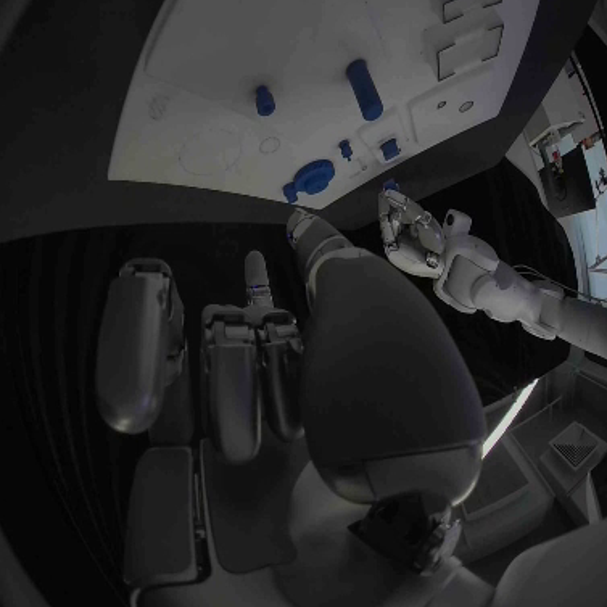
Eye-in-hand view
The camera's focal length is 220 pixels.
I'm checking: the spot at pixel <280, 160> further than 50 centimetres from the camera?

Nope

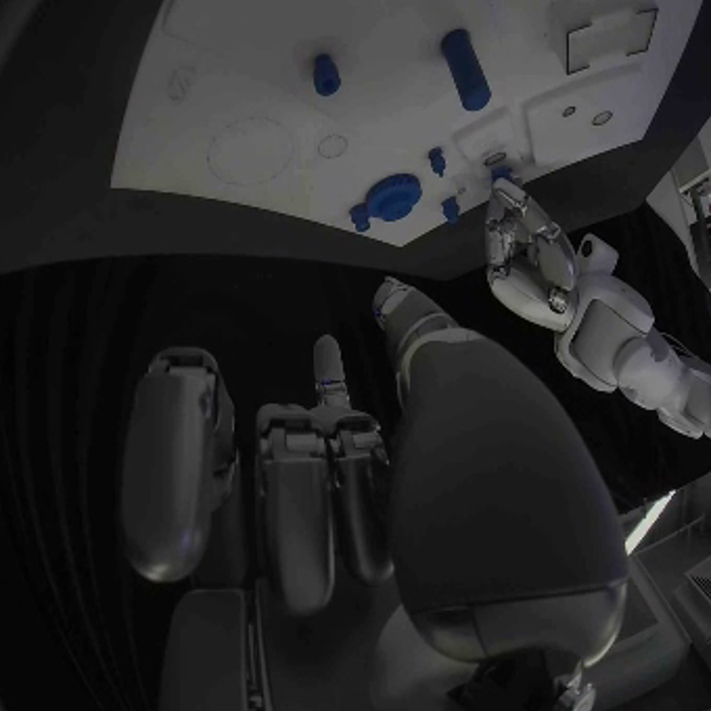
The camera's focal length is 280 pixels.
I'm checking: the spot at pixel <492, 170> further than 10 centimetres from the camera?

Yep

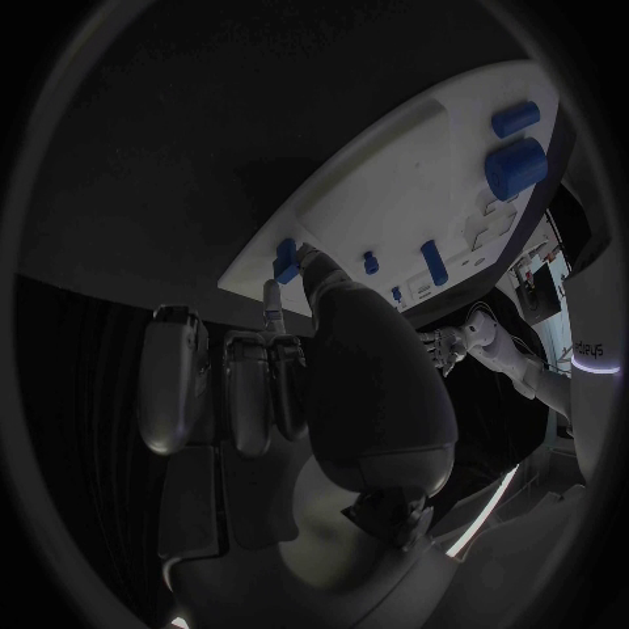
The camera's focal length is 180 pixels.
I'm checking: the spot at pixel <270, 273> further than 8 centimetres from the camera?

Yep

